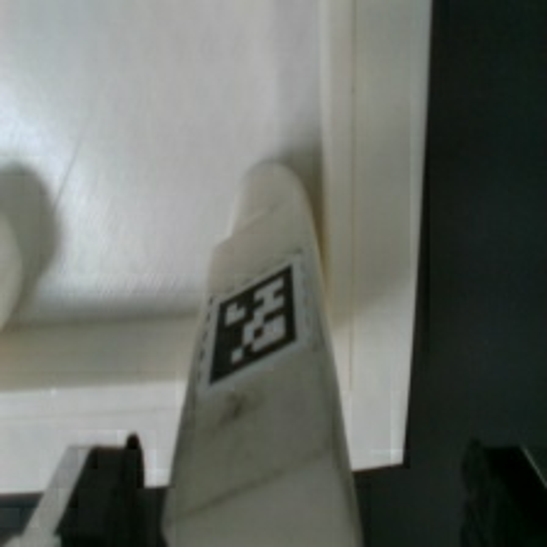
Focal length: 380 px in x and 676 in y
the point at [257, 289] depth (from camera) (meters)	0.10
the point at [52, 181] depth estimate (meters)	0.14
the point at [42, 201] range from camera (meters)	0.14
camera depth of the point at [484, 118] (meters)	0.14
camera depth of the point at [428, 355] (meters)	0.17
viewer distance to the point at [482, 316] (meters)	0.16
